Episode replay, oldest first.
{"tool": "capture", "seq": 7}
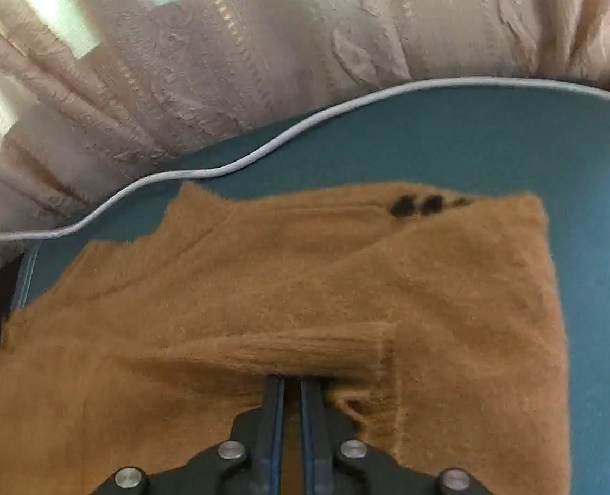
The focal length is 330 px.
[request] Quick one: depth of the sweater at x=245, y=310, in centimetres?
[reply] 14.4
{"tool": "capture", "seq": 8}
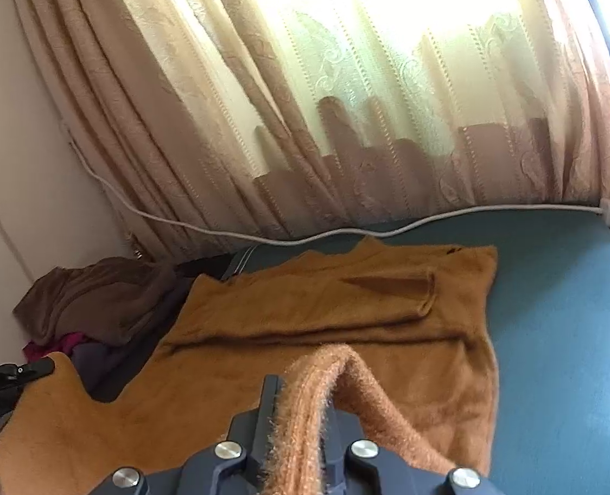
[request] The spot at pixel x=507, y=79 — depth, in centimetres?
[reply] 44.1
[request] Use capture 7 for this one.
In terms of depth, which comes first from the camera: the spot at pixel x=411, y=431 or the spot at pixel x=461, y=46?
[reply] spot at pixel x=411, y=431
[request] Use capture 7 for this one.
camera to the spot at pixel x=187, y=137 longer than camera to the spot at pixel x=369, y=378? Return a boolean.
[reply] true
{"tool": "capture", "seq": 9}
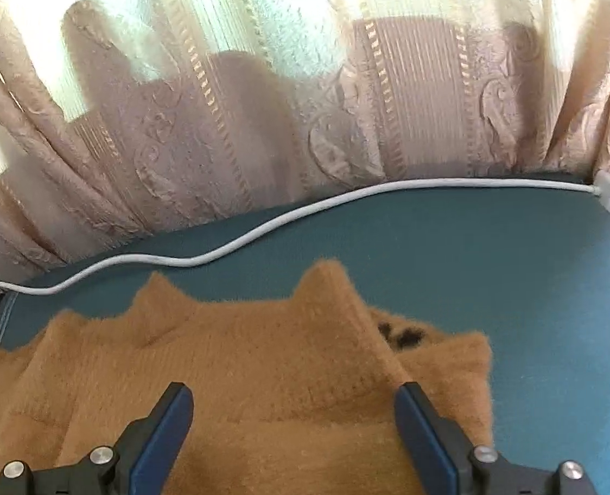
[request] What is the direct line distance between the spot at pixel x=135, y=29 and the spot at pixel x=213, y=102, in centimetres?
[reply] 10.7
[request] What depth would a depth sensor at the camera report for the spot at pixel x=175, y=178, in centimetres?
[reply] 32.6
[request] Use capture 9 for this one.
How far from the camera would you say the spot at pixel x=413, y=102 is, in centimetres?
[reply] 26.9
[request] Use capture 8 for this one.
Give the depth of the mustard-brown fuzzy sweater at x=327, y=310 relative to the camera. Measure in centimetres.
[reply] 41.6
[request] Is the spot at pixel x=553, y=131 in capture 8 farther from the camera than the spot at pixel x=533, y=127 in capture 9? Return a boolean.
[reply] true
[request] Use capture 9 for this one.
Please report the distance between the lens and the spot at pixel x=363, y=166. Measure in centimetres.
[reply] 31.2
